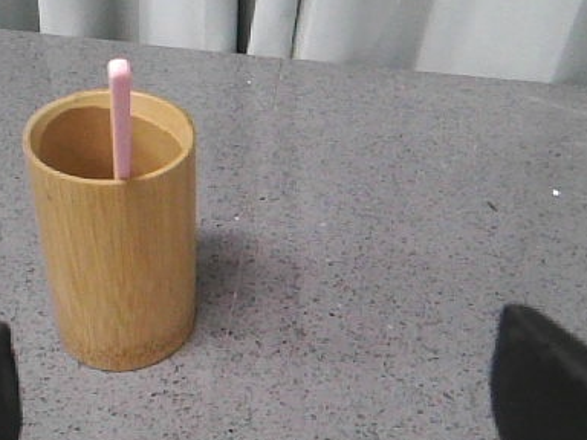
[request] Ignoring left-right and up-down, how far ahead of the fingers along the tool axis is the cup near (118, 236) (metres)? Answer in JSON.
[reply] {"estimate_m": 0.212}
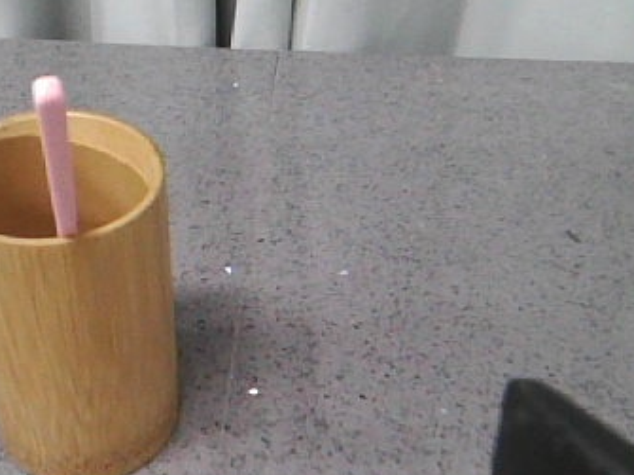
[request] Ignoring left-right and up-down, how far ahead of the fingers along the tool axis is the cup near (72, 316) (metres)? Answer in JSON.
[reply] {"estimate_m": 0.182}
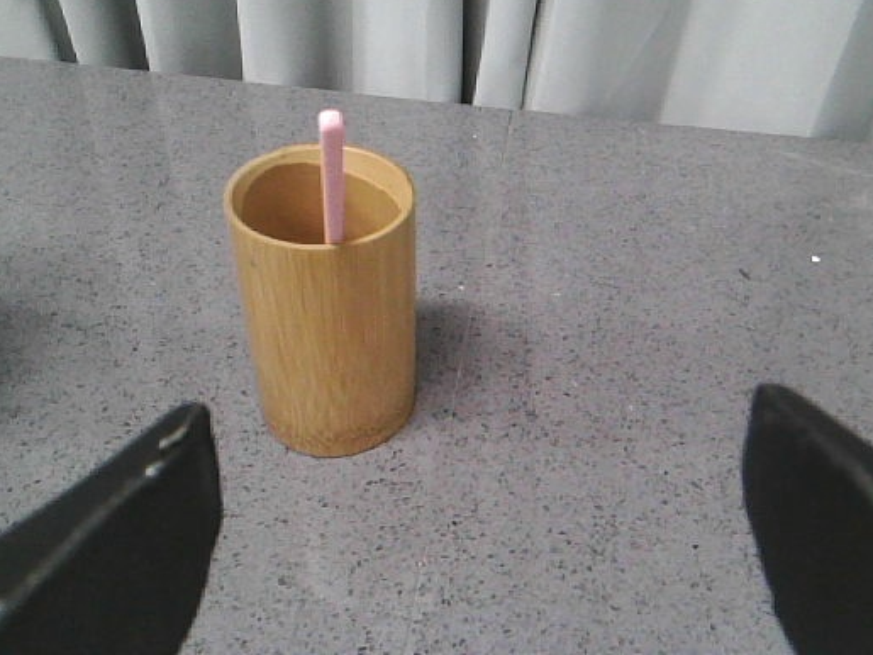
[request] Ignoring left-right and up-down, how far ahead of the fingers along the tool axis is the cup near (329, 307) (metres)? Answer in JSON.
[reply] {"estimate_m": 0.212}
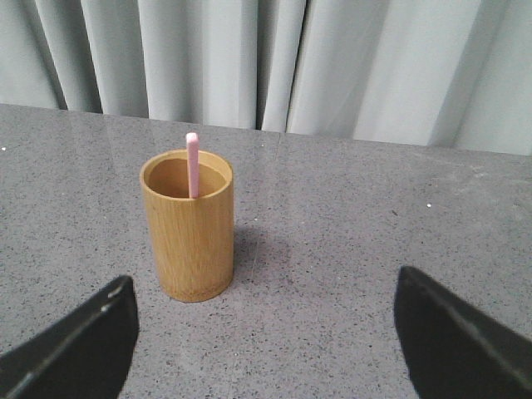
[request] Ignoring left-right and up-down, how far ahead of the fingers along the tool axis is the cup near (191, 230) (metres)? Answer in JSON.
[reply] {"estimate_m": 0.213}
